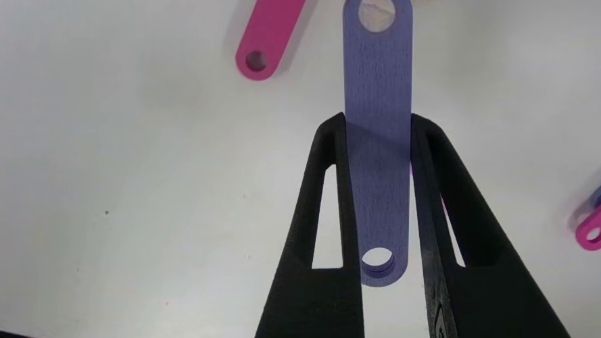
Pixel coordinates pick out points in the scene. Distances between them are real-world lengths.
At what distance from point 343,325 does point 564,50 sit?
0.610 ft

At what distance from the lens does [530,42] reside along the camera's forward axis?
189mm

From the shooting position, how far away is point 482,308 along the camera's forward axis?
0.228 feet

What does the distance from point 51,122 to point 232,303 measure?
0.406 feet

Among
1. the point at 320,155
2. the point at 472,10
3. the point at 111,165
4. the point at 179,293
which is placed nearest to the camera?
the point at 320,155

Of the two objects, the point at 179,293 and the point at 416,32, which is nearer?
the point at 416,32

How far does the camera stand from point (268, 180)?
21.4 cm

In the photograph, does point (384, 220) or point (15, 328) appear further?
point (15, 328)

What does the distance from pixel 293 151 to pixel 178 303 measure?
0.103 m

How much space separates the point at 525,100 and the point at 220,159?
149 mm

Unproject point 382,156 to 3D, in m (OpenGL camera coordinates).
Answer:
(0.022, 0.003, -0.117)

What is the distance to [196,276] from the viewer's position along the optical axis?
0.233 meters

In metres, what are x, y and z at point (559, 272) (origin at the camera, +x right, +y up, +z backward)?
(0.148, -0.060, -0.237)

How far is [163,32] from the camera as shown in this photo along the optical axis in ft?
0.616

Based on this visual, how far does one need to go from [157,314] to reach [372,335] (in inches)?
4.64

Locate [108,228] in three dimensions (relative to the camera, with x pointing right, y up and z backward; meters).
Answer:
(-0.091, -0.028, -0.222)

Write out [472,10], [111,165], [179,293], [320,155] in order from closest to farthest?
[320,155], [472,10], [111,165], [179,293]

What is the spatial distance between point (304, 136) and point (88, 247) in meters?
0.119

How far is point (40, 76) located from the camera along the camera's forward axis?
195mm

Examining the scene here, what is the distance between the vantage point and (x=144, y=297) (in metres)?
0.237

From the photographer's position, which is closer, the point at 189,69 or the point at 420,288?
the point at 189,69

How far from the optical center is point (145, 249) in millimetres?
227

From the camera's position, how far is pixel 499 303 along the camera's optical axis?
0.229 feet
